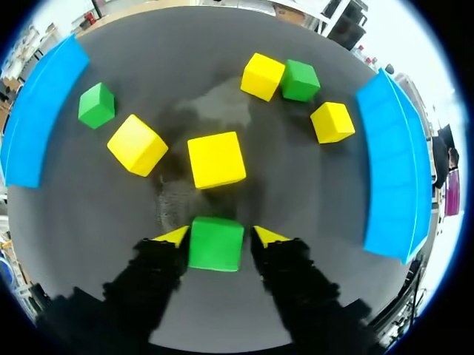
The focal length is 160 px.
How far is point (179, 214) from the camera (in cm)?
10.9
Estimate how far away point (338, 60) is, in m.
0.160
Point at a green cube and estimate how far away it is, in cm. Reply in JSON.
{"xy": [216, 245], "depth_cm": 8.6}
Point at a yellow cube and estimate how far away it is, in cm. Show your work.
Location: (216, 158)
Endpoints: (191, 165), (242, 154)
Apparent size = sqrt((242 - 191)^2 + (165 - 154)^2) = 52 px
Actual size: about 2.9 cm
Depth = focal length * actual size / apparent size = 160 * 2.9 / 52 = 8.9 cm
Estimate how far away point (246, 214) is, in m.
0.113
